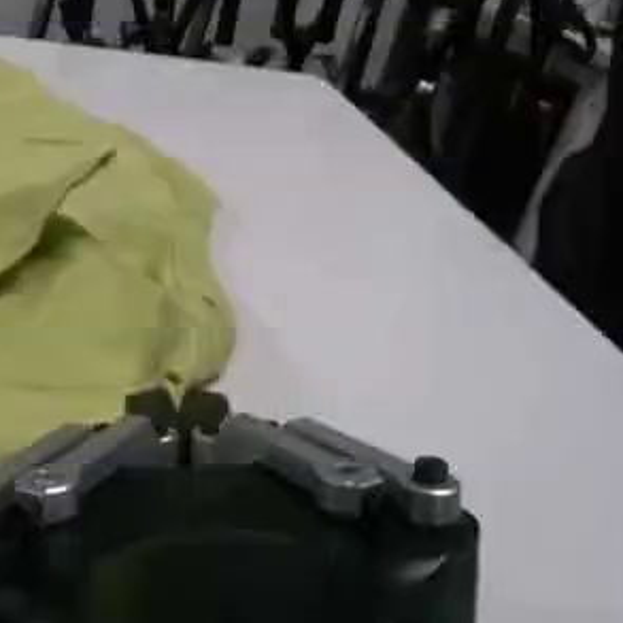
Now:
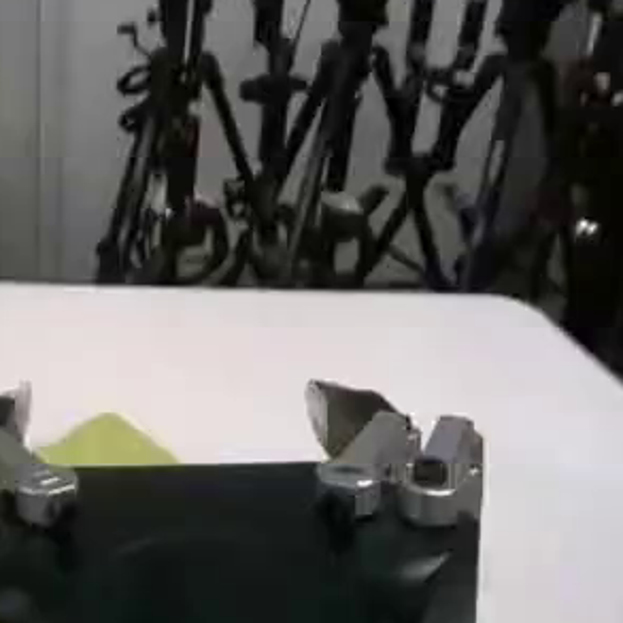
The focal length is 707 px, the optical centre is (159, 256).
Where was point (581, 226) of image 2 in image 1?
[422, 85]
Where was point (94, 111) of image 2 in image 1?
out of view
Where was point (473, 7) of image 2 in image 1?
out of view
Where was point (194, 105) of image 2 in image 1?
out of view
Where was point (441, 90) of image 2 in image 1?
out of view
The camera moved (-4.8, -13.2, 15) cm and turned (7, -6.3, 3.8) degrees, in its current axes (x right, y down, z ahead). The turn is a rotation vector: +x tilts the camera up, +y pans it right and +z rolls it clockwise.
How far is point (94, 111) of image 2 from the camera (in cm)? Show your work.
Match in image 1: out of view, so can't triangulate
Depth by eye ~ 145.6 cm
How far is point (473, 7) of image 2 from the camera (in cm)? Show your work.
Match in image 1: out of view, so can't triangulate
Depth by eye ~ 120.2 cm
